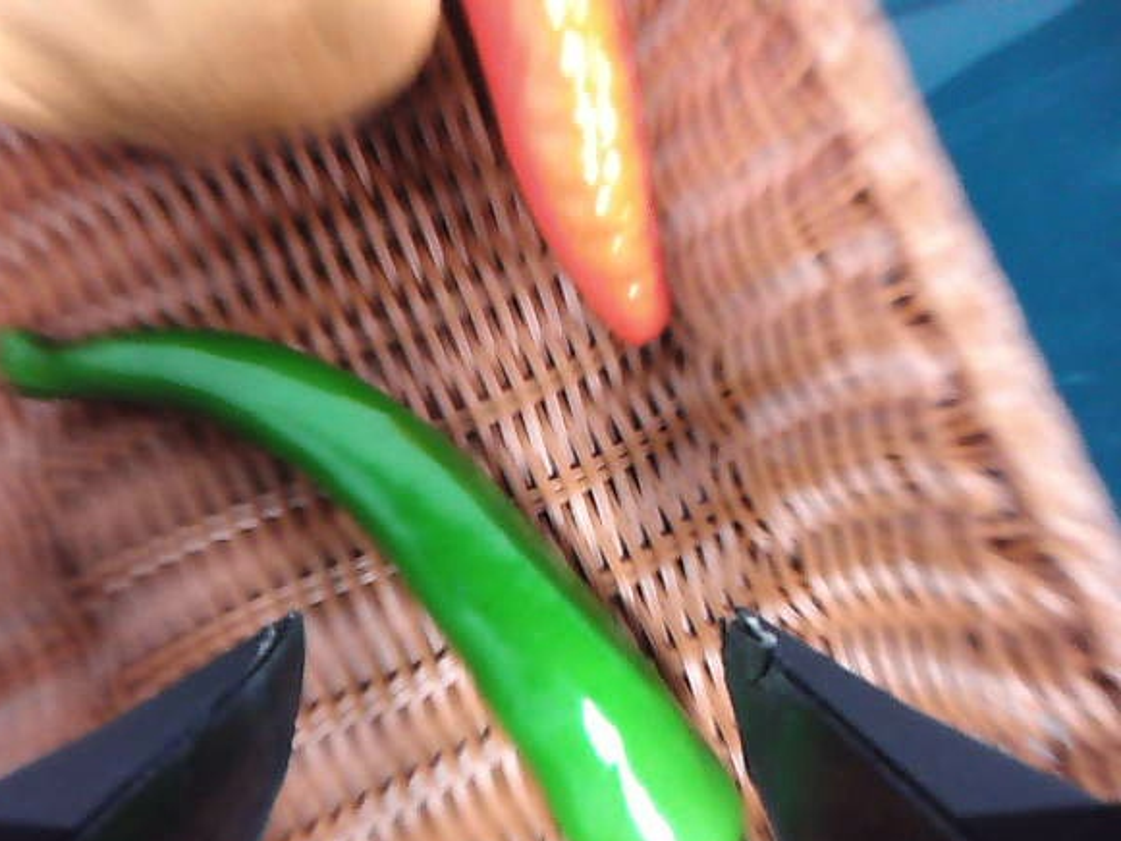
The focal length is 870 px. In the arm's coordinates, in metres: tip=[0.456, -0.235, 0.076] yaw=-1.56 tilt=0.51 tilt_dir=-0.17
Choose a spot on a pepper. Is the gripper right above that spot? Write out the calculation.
Pepper: pixel (556, 56)
Where the gripper would land: (507, 635)
Error right in the image ~ 0.009 m
Error up in the image ~ 0.104 m
Image right, in the arm's axes = (cos(yaw), sin(yaw)) = (cos(-1.56), sin(-1.56)) = (0.011, -1.000)
Image up, in the arm's axes = (-sin(yaw), cos(yaw)) = (1.000, 0.011)
Move = error right * image right + error up * image up = 0.009 * (0.011, -1.000) + 0.104 * (1.000, 0.011) = (0.104, -0.008) m
Goal = tip + move = (0.456, -0.235) + (0.104, -0.008) = (0.560, -0.243) m
Length of the move = sqrt(0.104**2 + (-0.008)**2) = 0.104 m
Lined up (within 0.02 m)? 0.104 >= 0.02, so no
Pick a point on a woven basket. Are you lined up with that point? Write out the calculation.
Woven basket: pixel (840, 454)
Where the gripper would land: (507, 635)
Error right in the image ~ 0.067 m
Error up in the image ~ 0.034 m
Image right, in the arm's axes = (cos(yaw), sin(yaw)) = (cos(-1.56), sin(-1.56)) = (0.011, -1.000)
Image up, in the arm's axes = (-sin(yaw), cos(yaw)) = (1.000, 0.011)
Move = error right * image right + error up * image up = 0.067 * (0.011, -1.000) + 0.034 * (1.000, 0.011) = (0.035, -0.067) m
Goal = tip + move = (0.456, -0.235) + (0.035, -0.067) = (0.491, -0.302) m
Length of the move = sqrt(0.035**2 + (-0.067)**2) = 0.076 m
Lined up (within 0.02 m)? 0.076 >= 0.02, so no
